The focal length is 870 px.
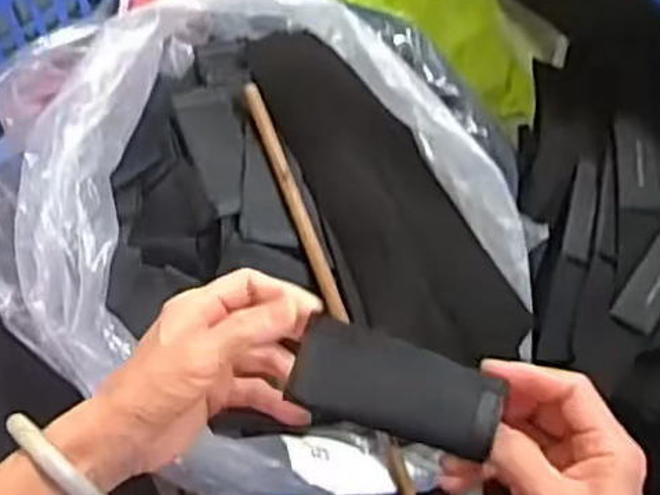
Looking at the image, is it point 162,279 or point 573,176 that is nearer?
point 162,279

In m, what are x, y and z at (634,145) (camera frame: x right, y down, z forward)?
(0.281, -0.095, 0.837)

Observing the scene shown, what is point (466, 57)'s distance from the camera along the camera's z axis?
1008 millimetres

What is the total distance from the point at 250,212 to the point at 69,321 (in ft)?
0.566

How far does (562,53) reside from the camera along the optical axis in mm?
968

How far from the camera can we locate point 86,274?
548 mm

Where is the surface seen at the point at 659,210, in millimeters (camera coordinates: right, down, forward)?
(293, -33, 810)

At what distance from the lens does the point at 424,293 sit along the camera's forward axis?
658mm

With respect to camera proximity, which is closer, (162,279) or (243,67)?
(162,279)

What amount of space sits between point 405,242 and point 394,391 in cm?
23.7

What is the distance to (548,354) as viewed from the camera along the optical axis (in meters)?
0.769

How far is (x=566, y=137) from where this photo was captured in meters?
0.864

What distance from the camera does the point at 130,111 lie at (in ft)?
2.033

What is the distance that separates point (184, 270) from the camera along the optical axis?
26.11 inches

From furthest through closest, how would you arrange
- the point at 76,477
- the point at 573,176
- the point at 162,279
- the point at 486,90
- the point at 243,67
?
the point at 486,90, the point at 573,176, the point at 243,67, the point at 162,279, the point at 76,477

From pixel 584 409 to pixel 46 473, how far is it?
0.871ft

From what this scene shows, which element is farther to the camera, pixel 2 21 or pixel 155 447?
pixel 2 21

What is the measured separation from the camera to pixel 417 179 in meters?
0.691

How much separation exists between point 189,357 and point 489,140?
410mm

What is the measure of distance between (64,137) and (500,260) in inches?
13.35

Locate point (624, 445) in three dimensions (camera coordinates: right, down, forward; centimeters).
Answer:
(13.9, 9.4, 43.0)

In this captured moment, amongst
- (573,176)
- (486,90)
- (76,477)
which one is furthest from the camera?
(486,90)

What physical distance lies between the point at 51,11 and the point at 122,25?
38.7cm
